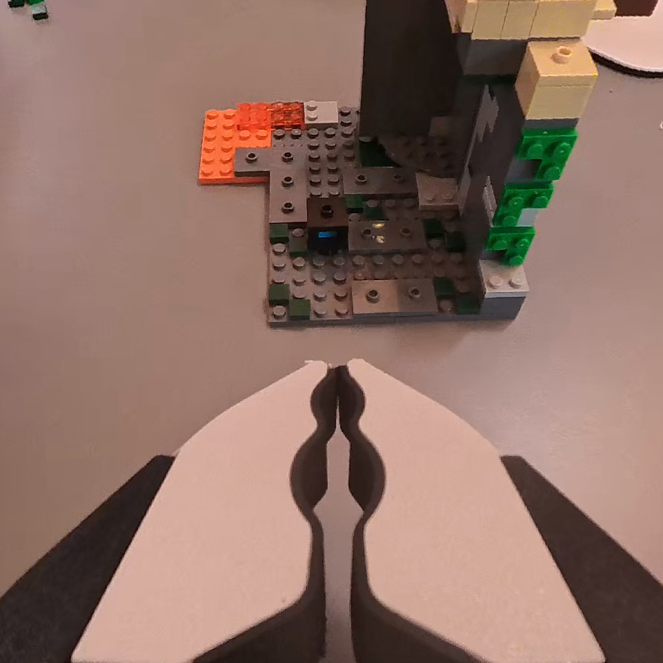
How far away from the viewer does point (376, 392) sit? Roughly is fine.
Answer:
Its depth is about 11 cm.
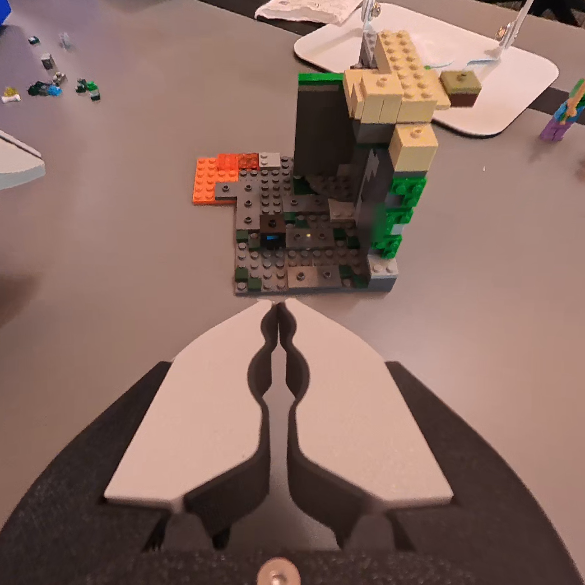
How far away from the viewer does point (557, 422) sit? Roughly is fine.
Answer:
Its depth is about 19 cm.
